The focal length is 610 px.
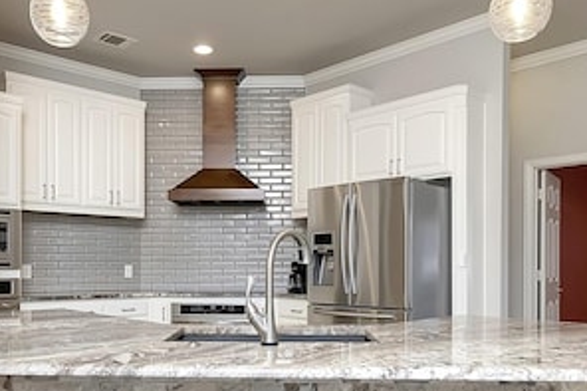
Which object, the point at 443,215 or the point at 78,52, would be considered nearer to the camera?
the point at 443,215

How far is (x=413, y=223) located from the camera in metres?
4.07

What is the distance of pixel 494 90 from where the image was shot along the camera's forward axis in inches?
174

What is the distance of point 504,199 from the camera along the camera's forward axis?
4.35m

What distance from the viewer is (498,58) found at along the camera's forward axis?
4.40 m

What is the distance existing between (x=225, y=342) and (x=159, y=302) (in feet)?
10.0

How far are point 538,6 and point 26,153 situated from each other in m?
3.61

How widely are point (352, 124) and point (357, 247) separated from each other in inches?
42.3

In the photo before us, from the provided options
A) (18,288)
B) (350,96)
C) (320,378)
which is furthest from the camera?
(350,96)

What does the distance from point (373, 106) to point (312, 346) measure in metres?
3.38

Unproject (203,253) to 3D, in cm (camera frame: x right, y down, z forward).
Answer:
(-84, 54, 554)

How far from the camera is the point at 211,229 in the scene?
5.57 metres

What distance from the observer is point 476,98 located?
4.36 meters

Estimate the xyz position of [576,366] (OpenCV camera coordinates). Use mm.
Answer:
(648, 398, 1416)

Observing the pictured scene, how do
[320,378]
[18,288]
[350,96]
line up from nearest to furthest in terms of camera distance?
[320,378], [18,288], [350,96]

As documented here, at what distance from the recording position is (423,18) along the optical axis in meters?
4.51

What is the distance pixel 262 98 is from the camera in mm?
5681

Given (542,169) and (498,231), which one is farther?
(542,169)

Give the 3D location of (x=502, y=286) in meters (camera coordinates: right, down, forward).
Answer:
(1.45, 0.65, 4.32)

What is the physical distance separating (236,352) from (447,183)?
308 centimetres

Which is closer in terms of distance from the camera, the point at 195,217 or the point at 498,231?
the point at 498,231

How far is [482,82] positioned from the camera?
4482 mm

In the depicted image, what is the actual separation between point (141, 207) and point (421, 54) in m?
2.61
